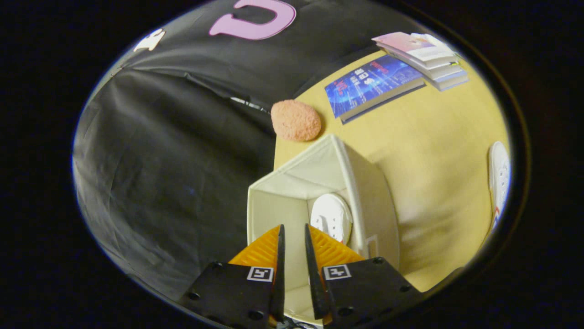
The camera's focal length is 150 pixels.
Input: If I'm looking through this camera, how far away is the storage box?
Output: 0.148m
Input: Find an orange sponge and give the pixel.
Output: (295, 119)
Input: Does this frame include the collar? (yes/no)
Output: no
